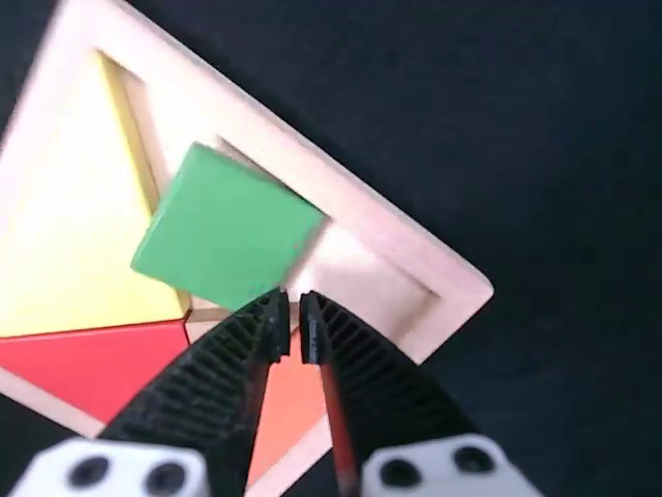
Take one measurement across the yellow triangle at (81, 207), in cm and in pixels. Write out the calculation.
Physical size ≈ 6.6 cm
Opposite edges: (70, 98), (94, 327)
Apparent size = √((94 − 70)² + (327 − 98)²) = 230 px
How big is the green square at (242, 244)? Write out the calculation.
Physical size ≈ 3.8 cm
Opposite edges: (159, 203), (289, 267)
Apparent size = √((289 − 159)² + (267 − 203)²) = 145 px
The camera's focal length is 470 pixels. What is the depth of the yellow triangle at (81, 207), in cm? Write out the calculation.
Depth = focal length × physical size ÷ apparent size = 470 × 6.6 ÷ 230 = 13.5 cm
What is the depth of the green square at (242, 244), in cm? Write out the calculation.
Depth = focal length × physical size ÷ apparent size = 470 × 3.8 ÷ 145 = 12.3 cm
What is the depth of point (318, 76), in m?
0.114
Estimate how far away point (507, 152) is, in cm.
12.0
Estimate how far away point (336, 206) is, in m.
0.124
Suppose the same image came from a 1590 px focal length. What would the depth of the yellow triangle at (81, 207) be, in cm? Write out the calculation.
Depth = focal length × physical size ÷ apparent size = 1590 × 6.6 ÷ 230 = 45.6 cm
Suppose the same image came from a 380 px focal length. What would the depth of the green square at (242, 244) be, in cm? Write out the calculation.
Depth = focal length × physical size ÷ apparent size = 380 × 3.8 ÷ 145 = 10.0 cm
